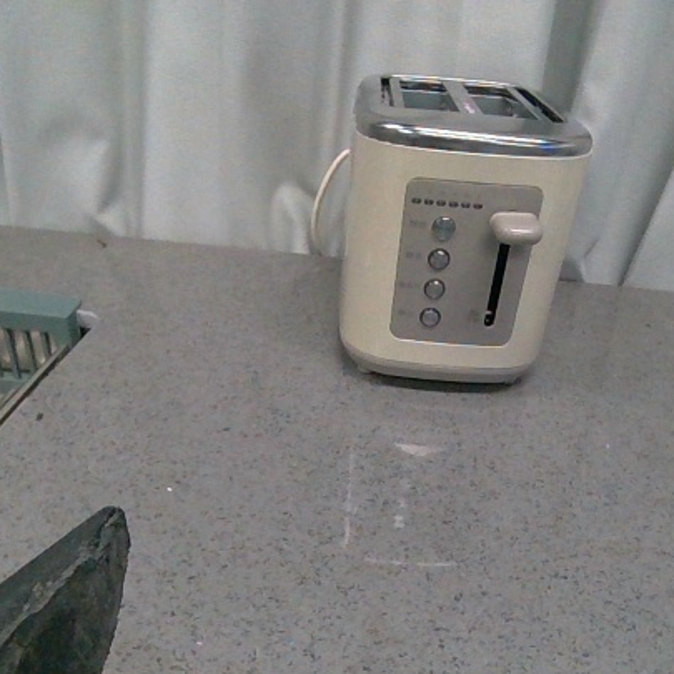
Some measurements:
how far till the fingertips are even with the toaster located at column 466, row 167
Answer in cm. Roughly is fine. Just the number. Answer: 34
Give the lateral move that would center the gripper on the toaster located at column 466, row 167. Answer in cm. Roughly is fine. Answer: right 7
